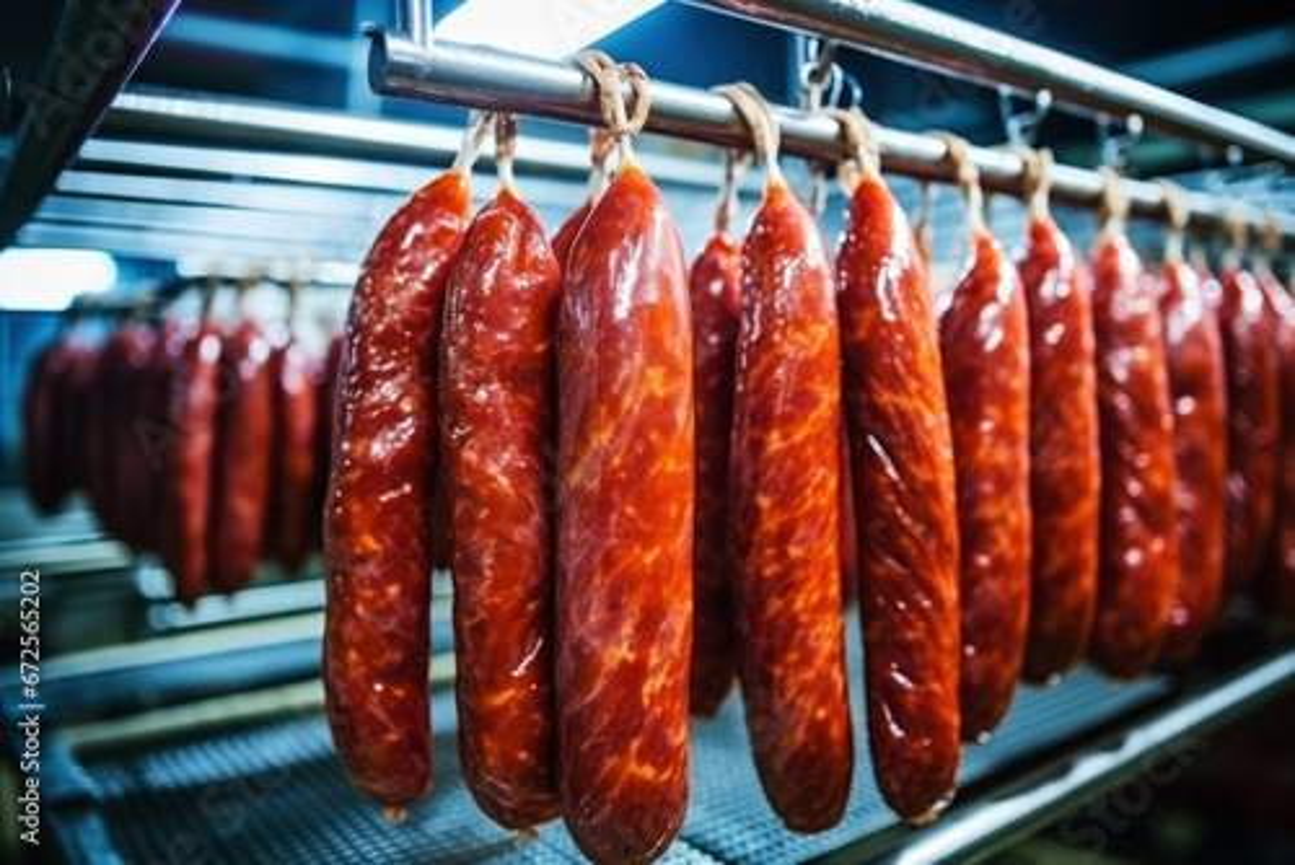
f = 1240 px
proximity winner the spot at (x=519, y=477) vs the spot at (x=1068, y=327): The spot at (x=519, y=477).
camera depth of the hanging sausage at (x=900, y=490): 56 centimetres.
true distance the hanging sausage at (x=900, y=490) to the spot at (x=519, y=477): 18 centimetres.
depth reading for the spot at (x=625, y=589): 48 centimetres.
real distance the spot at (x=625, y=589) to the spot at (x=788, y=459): 10 centimetres.
